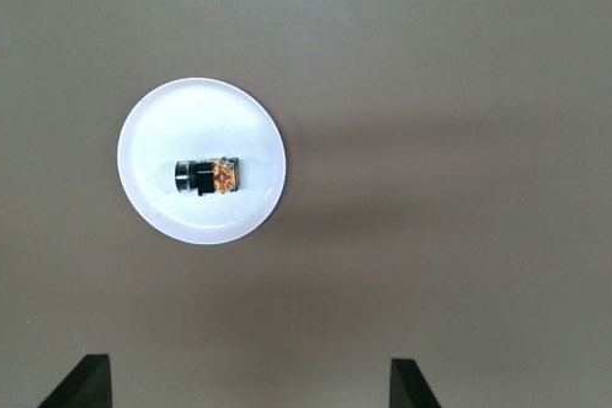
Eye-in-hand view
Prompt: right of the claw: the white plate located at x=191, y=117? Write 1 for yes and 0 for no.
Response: 0

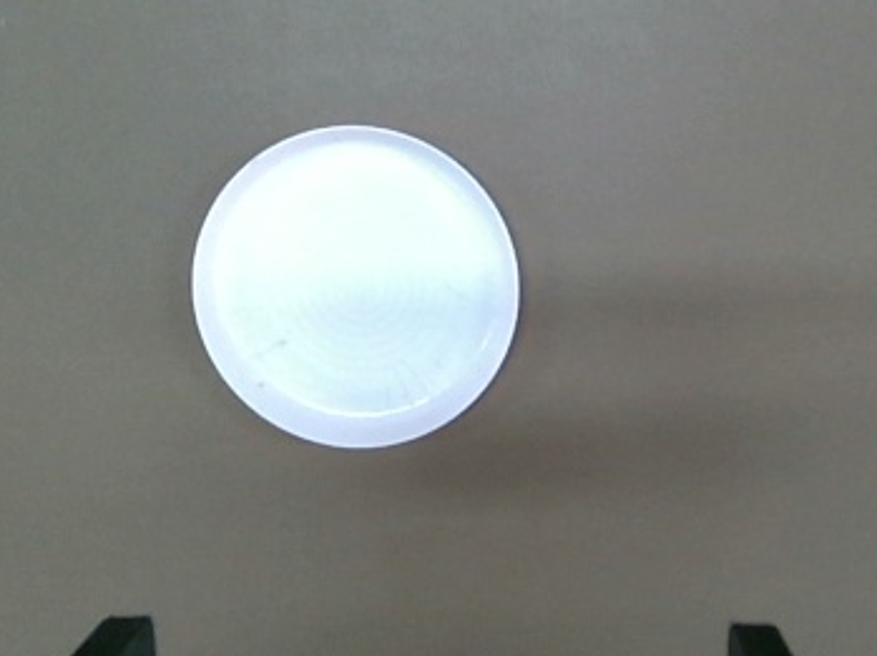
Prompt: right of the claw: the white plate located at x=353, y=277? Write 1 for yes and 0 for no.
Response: 0

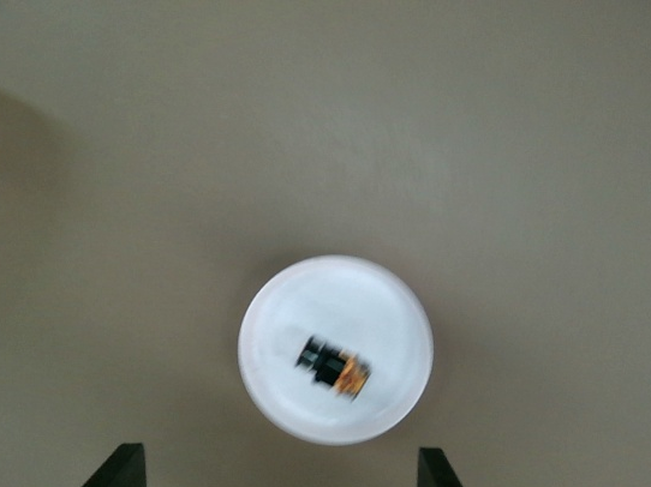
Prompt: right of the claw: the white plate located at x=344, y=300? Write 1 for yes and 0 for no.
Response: 1

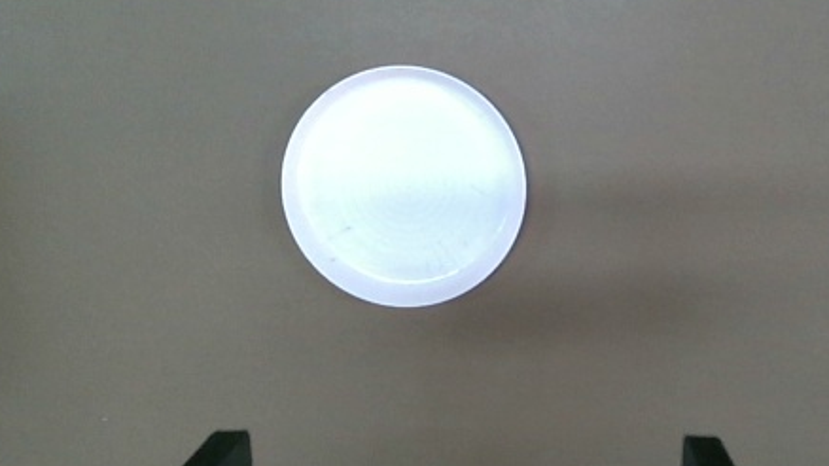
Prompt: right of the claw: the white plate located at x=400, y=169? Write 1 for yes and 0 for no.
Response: 0

